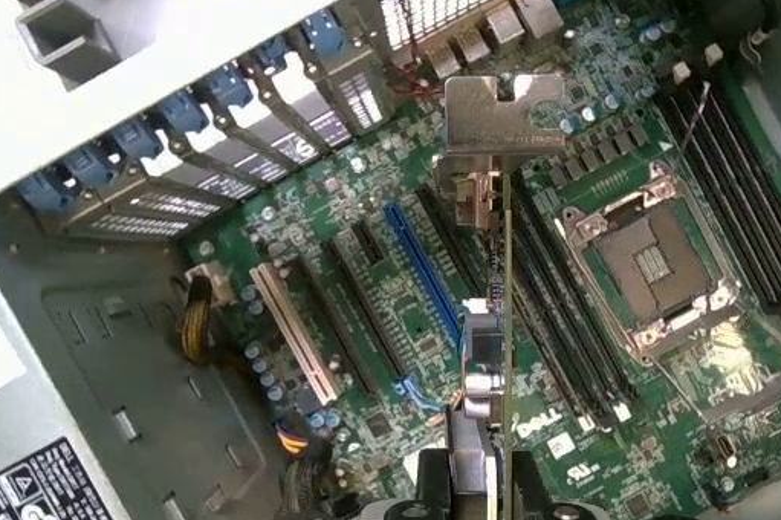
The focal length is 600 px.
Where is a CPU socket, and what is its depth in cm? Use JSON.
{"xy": [651, 259], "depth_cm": 34.0}
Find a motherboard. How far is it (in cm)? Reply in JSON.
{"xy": [696, 354], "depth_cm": 34.1}
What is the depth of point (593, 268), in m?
0.341
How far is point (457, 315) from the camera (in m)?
0.343
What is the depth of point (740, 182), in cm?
33.5
